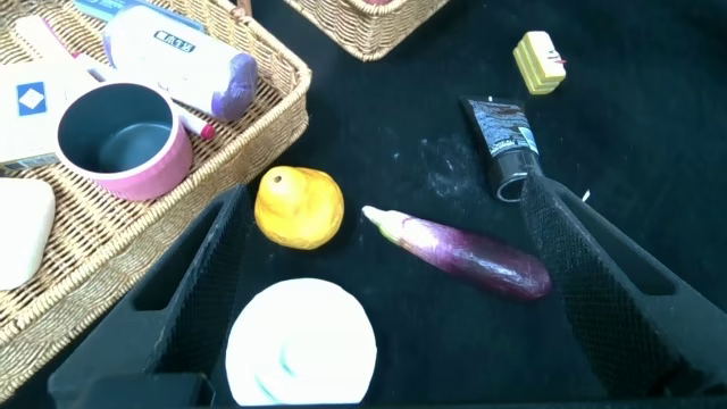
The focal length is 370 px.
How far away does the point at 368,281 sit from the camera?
0.320m

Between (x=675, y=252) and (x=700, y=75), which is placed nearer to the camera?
(x=675, y=252)

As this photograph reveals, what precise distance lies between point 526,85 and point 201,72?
1.161ft

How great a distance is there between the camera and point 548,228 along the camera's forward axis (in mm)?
106

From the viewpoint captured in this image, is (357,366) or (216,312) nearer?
(216,312)

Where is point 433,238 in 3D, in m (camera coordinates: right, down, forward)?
(0.065, 0.030, 0.313)

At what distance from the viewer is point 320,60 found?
404 mm

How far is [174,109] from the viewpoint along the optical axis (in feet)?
0.933

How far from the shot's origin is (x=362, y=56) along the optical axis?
407mm

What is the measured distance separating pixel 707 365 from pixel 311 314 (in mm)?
241

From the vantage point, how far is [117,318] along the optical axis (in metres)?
0.070

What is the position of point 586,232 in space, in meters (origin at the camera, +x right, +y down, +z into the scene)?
(0.058, 0.007, 0.091)

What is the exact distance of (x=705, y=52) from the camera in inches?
19.06

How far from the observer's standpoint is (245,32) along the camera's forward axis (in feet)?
1.086

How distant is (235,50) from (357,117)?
0.433 feet

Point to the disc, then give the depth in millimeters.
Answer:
(301, 348), 275 millimeters

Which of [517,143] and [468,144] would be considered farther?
[468,144]

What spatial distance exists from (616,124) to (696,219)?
5.14 inches
